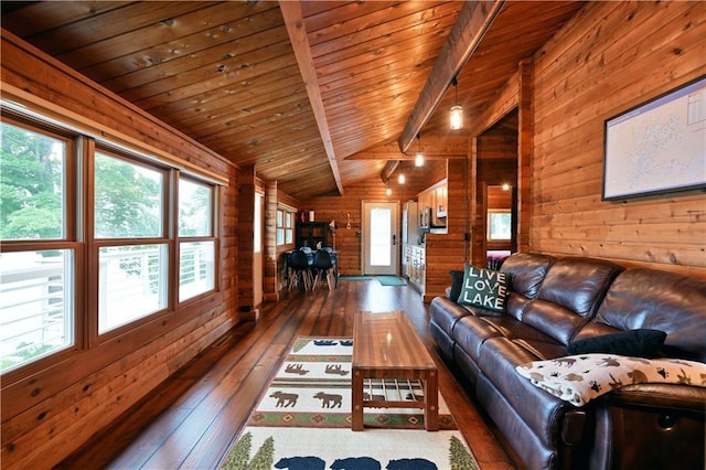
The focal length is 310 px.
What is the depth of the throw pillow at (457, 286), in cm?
327.1
